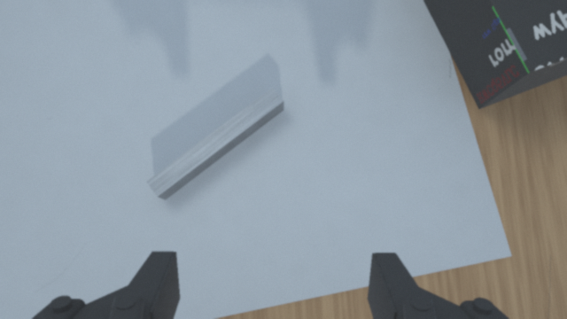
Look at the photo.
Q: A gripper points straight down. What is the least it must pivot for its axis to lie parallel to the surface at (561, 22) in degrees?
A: 90 degrees
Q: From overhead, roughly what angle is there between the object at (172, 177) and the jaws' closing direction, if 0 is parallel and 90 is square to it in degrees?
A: 39 degrees
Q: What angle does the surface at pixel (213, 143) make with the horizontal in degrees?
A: 0 degrees
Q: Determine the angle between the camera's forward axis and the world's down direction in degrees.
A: 12 degrees
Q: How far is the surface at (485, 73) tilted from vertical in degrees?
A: 0 degrees
